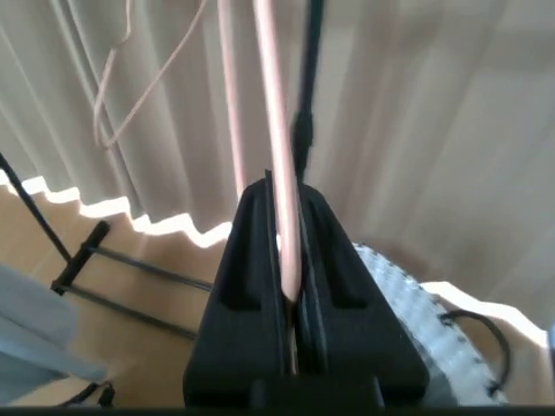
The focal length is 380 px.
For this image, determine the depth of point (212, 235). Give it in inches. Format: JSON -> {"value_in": 49.5}
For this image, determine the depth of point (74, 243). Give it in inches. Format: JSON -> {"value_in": 47.8}
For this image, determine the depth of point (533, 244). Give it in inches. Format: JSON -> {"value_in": 38.8}
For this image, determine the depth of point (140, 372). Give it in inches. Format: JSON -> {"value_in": 39.6}
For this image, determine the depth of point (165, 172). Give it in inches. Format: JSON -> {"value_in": 43.6}
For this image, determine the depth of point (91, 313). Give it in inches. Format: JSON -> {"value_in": 42.8}
